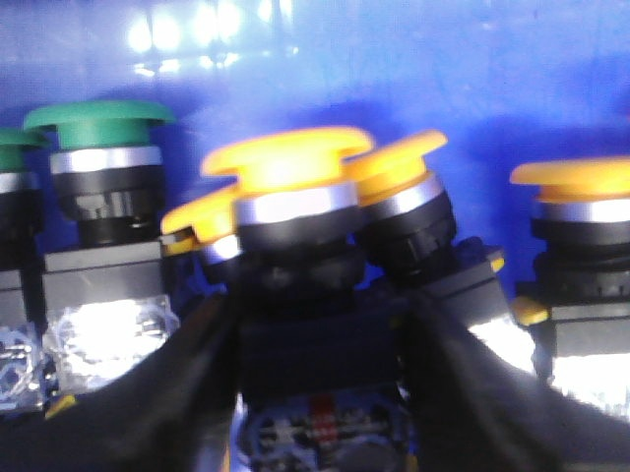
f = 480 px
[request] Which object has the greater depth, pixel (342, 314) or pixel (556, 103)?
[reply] pixel (556, 103)
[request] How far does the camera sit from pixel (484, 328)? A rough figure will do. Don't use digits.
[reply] thirteen centimetres
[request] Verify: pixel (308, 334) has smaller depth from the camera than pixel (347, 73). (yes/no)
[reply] yes
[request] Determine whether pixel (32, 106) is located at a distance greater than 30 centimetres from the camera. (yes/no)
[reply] no
